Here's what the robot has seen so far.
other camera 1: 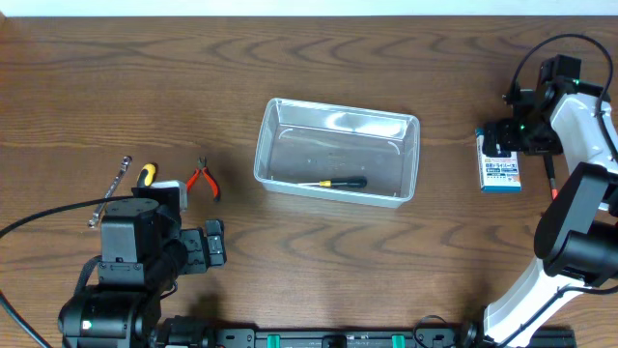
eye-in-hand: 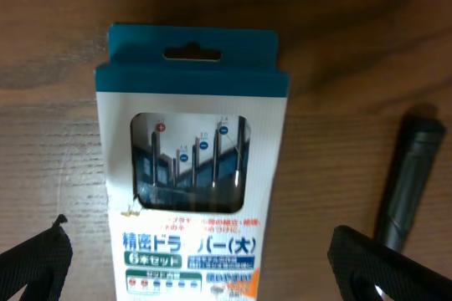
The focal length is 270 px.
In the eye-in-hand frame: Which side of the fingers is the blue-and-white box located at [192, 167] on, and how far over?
0.2 centimetres to the left
